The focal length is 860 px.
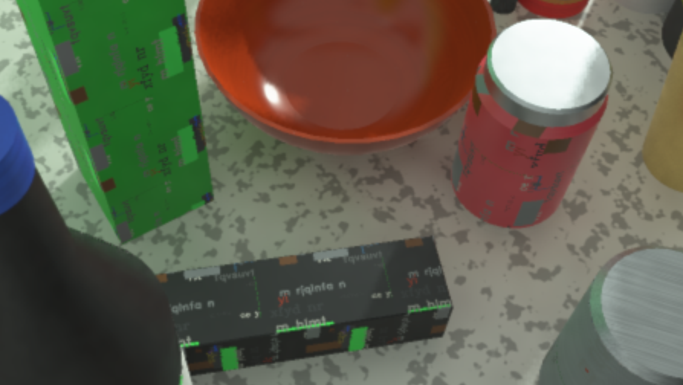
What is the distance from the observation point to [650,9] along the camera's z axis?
0.659 meters

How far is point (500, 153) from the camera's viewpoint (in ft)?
1.606

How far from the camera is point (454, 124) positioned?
596 mm

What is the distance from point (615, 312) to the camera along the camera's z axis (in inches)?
15.73

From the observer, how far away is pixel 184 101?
46.2cm

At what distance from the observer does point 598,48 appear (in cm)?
47.8

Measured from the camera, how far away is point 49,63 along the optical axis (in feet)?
1.410

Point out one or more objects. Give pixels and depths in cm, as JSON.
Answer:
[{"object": "box", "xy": [309, 304], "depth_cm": 47.0}, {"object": "jar", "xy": [529, 121], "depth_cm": 46.2}]
